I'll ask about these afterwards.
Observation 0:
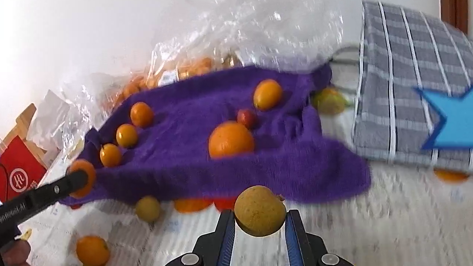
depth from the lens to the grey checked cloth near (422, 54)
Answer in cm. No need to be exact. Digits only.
23

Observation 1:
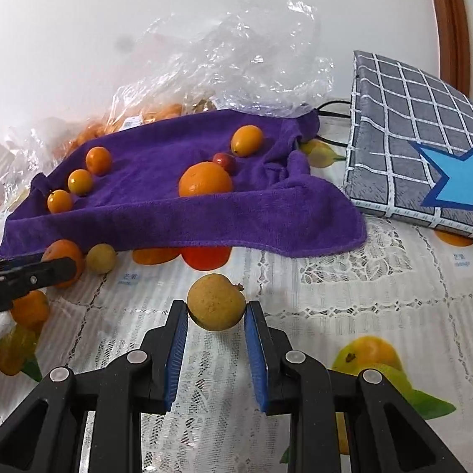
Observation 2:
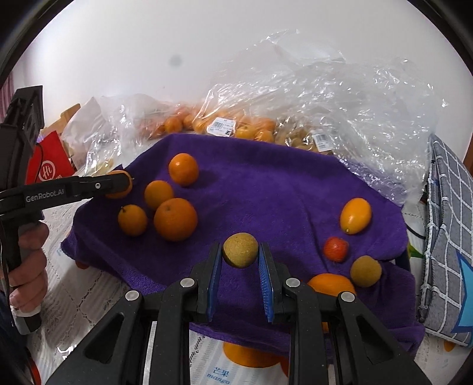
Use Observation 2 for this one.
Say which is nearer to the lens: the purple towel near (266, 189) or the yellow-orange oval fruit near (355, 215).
yellow-orange oval fruit

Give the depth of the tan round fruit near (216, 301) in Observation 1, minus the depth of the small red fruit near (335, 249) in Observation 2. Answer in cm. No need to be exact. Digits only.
-2

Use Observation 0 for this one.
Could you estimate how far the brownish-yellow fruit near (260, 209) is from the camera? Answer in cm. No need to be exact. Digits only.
11

